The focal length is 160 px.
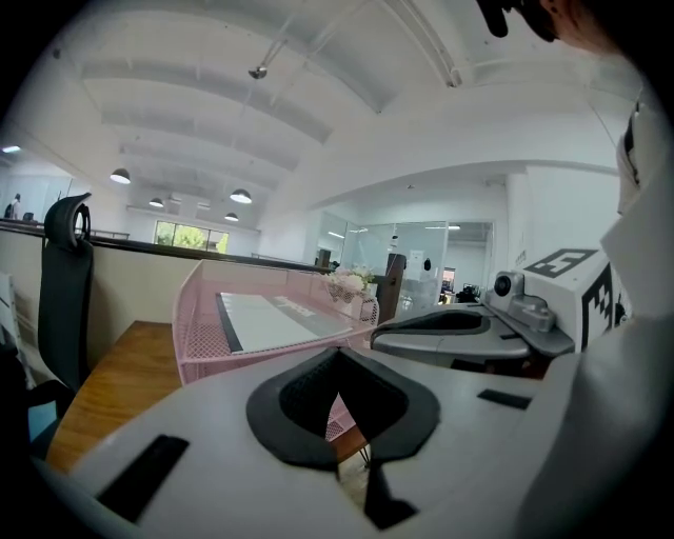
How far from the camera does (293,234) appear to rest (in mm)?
3567

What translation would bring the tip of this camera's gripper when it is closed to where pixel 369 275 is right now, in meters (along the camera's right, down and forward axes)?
(0.115, -0.026, 0.509)

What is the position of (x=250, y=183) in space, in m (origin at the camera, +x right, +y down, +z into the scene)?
(-2.530, -2.448, 3.928)

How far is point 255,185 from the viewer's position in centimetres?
406.4

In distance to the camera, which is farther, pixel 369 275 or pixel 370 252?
pixel 370 252

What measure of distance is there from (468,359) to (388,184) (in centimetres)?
212.4

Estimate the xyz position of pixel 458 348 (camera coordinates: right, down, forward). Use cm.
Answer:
(7.3, 4.9, 7.7)

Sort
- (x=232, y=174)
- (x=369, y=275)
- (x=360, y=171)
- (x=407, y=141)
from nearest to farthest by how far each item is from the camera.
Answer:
(x=369, y=275)
(x=407, y=141)
(x=360, y=171)
(x=232, y=174)

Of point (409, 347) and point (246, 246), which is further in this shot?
point (246, 246)

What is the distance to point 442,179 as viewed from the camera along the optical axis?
1.41 metres

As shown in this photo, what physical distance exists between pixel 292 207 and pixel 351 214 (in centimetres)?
161.0

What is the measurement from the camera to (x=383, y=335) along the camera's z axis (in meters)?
0.11

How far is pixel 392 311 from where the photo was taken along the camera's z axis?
66.20 inches

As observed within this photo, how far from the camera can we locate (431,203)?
2976 millimetres

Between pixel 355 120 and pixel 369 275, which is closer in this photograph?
pixel 369 275

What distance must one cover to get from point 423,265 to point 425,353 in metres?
3.58

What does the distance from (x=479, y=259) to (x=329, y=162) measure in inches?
148.90

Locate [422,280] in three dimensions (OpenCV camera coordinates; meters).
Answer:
(1.827, 0.263, 3.181)

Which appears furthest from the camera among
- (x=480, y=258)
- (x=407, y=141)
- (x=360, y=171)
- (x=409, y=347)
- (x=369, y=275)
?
(x=480, y=258)

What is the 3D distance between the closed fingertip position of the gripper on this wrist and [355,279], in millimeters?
449

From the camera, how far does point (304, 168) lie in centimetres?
319.3

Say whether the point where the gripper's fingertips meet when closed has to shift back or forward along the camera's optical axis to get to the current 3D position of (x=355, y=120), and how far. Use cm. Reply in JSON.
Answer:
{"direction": "forward", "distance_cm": 203.8}

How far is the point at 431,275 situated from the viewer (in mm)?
3055

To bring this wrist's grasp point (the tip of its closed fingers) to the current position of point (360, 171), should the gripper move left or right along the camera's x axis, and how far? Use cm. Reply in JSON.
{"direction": "right", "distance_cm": 31.1}

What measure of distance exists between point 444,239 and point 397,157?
2.09 m

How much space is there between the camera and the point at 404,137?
4.956 feet

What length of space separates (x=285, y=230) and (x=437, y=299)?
3846 mm
